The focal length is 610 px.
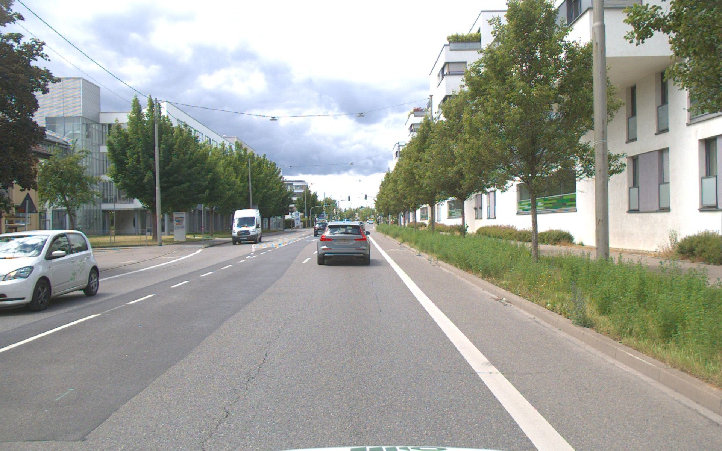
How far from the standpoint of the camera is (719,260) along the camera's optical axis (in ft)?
56.6

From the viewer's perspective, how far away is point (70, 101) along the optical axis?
7428 cm

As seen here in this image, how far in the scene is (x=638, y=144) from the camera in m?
25.3

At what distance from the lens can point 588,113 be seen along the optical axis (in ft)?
50.8

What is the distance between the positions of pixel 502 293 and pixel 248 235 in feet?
127

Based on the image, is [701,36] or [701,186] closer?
[701,36]

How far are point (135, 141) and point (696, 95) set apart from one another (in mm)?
45022

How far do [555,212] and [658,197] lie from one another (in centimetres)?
1231

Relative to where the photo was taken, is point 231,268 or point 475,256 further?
point 231,268

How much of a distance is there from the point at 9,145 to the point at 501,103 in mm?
15541

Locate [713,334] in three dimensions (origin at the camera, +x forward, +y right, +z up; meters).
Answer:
(6.25, 3.57, -1.10)

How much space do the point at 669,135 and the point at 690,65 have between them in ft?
56.2

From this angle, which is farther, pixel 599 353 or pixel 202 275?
pixel 202 275

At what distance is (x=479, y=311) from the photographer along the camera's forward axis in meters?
10.4

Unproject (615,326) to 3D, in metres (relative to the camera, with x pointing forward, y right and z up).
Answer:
(7.71, 3.16, -1.27)

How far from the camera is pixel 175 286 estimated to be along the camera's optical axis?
15100mm

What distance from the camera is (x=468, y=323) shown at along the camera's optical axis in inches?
362

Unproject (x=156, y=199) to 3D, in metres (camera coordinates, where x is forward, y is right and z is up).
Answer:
(47.12, -16.29, 1.66)

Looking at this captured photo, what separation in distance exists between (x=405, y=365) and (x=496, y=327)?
277 centimetres

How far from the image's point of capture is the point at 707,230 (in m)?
20.5

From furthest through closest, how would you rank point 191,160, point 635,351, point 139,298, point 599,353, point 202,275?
point 191,160, point 202,275, point 139,298, point 599,353, point 635,351

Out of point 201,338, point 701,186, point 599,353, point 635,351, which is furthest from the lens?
point 701,186

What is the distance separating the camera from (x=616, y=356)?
694cm
